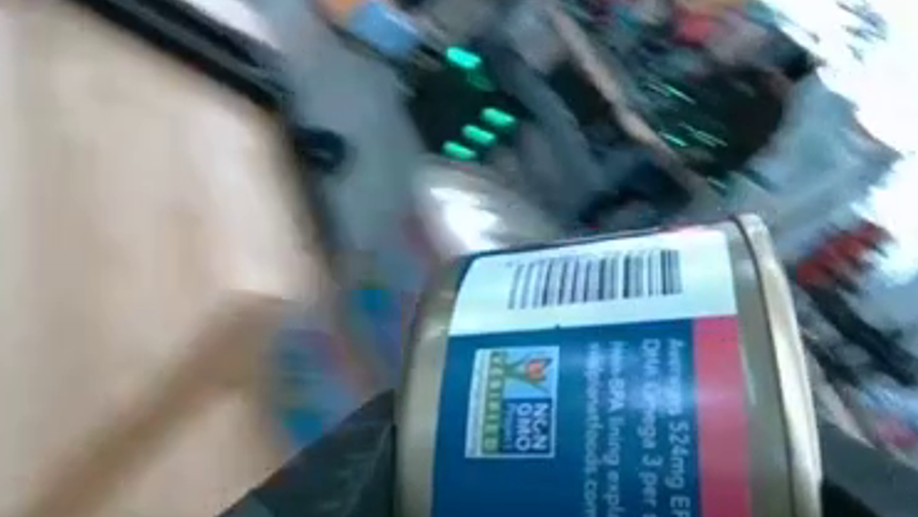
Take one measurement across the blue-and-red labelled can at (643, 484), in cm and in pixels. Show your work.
Actual span ~ 4.3 cm
Edge pixels: (394, 496), (819, 477)
Span in pixels = sqrt((819 - 394)**2 + (496 - 477)**2) = 425 px
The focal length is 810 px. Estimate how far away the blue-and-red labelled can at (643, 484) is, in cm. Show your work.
Distance from the camera = focal length * actual span / span in pixels = 810 * 4.3 / 425 = 8.2 cm
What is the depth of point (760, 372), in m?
0.083
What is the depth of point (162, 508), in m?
0.419
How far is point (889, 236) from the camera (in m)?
3.741
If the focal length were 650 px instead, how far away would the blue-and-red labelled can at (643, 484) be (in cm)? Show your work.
Distance from the camera = focal length * actual span / span in pixels = 650 * 4.3 / 425 = 6.6 cm
